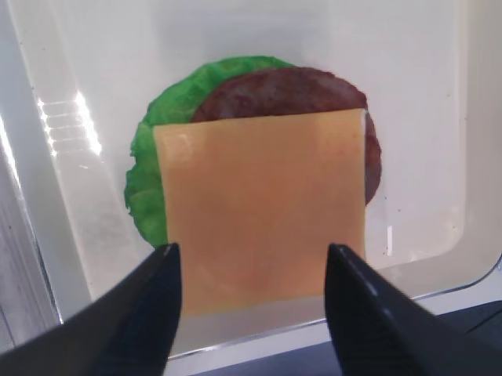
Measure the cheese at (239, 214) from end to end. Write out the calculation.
Physical size ≈ 8.4 cm
Opposite edges: (167, 221), (364, 202)
Size in pixels = √((364 - 167)² + (221 - 202)²) = 198 px
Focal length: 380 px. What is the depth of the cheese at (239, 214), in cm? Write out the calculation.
Distance from the camera = focal length × physical size / size in pixels = 380 × 8.4 / 198 = 16.1 cm
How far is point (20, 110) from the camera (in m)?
0.184
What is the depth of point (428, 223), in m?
0.240
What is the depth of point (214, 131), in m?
0.155
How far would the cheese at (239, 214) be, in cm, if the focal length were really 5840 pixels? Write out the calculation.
Distance from the camera = focal length × physical size / size in pixels = 5840 × 8.4 / 198 = 247.8 cm
